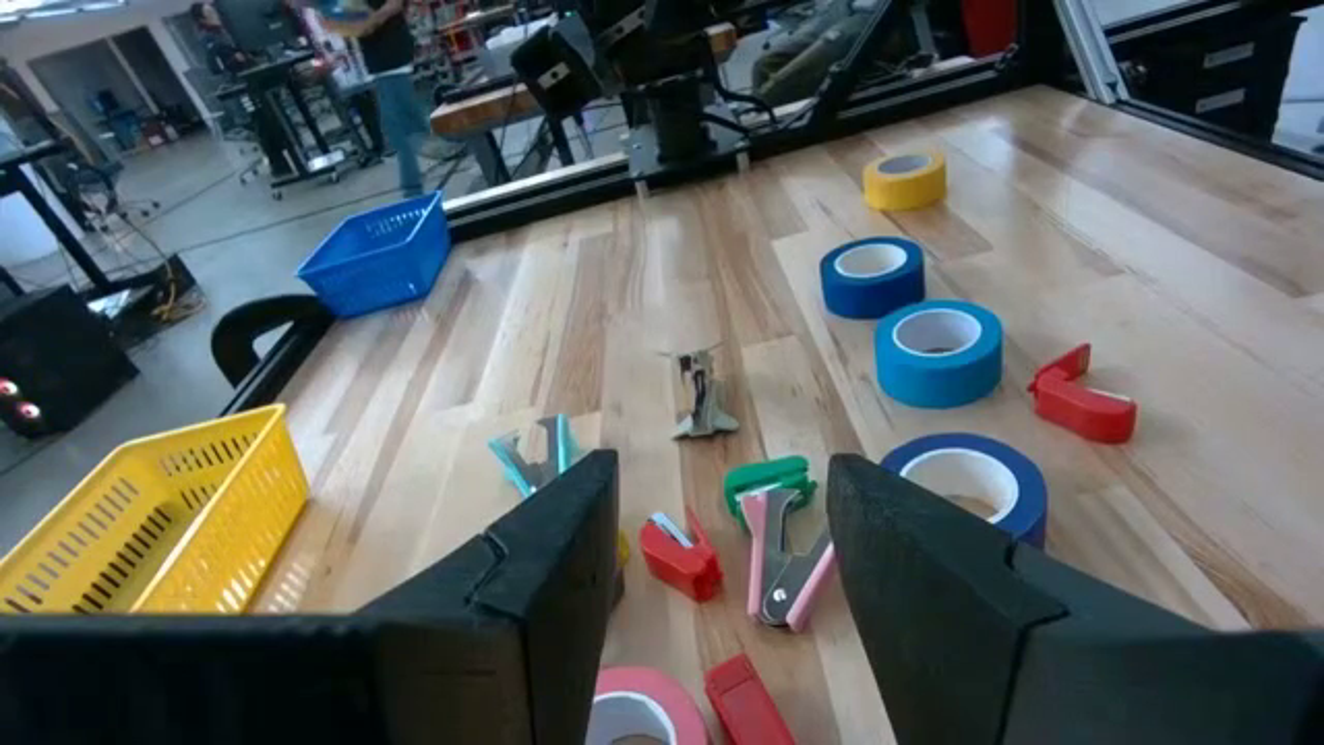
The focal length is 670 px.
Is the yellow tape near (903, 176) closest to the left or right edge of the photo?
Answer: right
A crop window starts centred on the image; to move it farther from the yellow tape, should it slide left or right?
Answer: left
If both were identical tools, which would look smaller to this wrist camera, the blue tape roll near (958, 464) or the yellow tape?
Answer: the yellow tape
